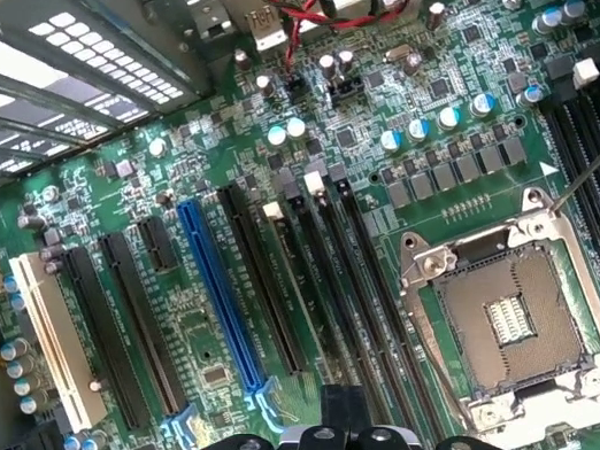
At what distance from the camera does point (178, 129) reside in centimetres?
21.3

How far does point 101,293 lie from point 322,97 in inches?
5.47

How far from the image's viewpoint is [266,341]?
0.211 metres

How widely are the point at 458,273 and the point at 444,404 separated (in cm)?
6.0

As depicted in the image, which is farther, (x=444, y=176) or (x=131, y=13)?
(x=444, y=176)

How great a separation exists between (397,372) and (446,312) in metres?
0.035

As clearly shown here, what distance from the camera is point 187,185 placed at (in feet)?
0.700

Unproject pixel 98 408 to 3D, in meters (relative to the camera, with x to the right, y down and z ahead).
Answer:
(-0.096, 0.087, 0.213)

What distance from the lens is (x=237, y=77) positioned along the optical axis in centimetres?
20.9

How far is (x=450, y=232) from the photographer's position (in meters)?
0.199

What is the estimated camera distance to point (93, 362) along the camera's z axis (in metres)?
0.220

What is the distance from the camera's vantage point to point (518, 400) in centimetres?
19.4

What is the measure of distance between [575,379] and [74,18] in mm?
229

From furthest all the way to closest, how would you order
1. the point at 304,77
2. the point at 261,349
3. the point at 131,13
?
1. the point at 261,349
2. the point at 304,77
3. the point at 131,13

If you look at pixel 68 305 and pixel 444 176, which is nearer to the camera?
pixel 444 176

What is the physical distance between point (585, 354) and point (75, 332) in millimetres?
234

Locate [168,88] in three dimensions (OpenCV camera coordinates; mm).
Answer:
(-55, -57, 188)

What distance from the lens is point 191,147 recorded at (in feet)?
0.698

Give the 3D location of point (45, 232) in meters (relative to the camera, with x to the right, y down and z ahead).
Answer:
(-0.123, 0.004, 0.219)

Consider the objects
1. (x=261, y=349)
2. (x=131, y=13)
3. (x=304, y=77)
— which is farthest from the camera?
(x=261, y=349)

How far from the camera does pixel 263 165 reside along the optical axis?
209 mm

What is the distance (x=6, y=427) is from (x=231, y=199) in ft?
0.508

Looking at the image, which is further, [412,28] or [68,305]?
[68,305]
